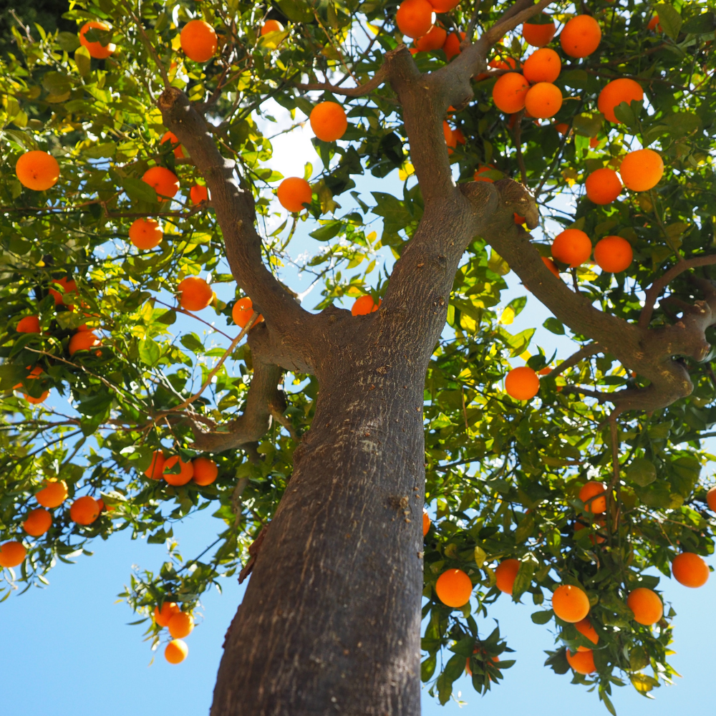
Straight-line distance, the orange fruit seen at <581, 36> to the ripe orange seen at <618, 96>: 0.4 feet.
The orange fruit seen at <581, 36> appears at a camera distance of 4.3 feet.
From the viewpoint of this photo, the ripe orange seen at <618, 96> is 4.3 feet away.
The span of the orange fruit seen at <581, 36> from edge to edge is 0.2 feet.
